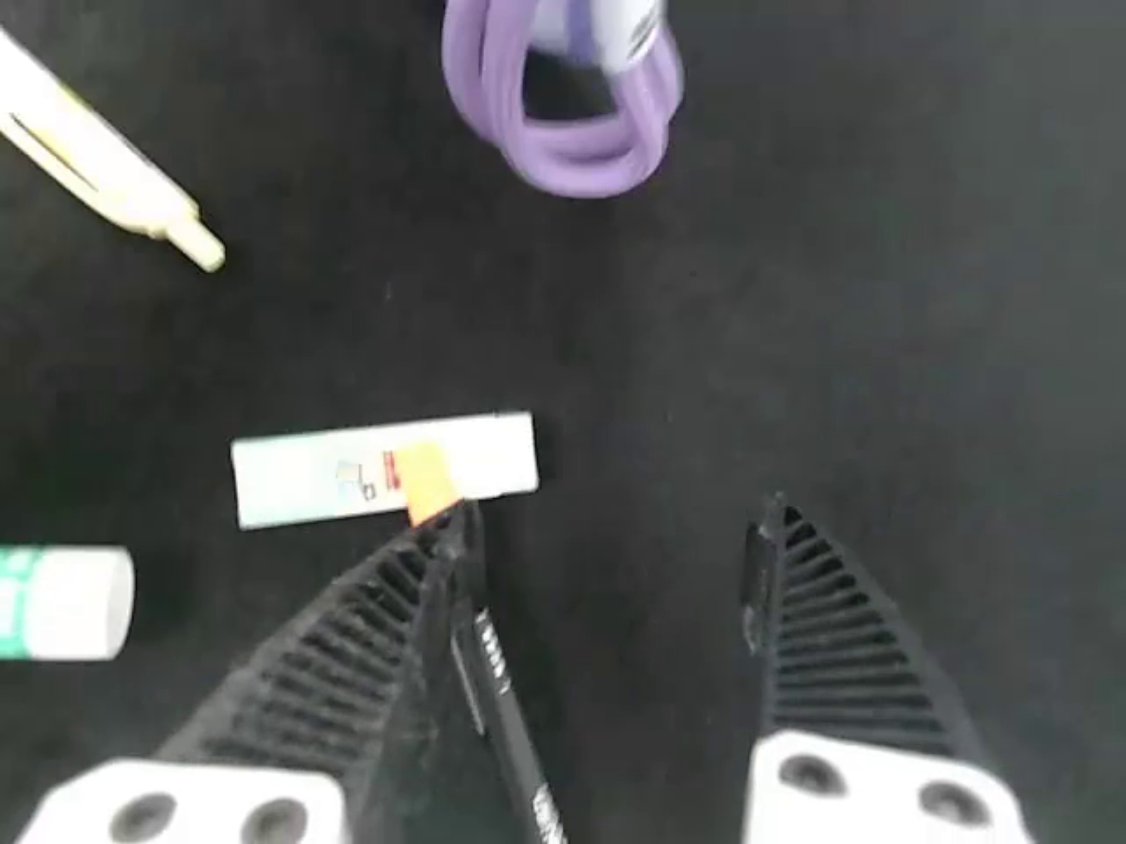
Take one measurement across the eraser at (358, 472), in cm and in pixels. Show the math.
True size: about 6.2 cm
Edge pixels: (235, 485), (536, 454)
Size in pixels = sqrt((536 - 235)^2 + (485 - 454)^2) = 303 px
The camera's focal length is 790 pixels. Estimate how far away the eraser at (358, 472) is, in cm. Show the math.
Distance from the camera = focal length * true size / size in pixels = 790 * 6.2 / 303 = 16.2 cm
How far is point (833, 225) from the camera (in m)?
0.21
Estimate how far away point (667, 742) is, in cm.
17.9
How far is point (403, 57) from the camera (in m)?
0.19
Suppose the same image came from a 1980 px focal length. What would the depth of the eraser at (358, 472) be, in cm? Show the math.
Distance from the camera = focal length * true size / size in pixels = 1980 * 6.2 / 303 = 40.5 cm
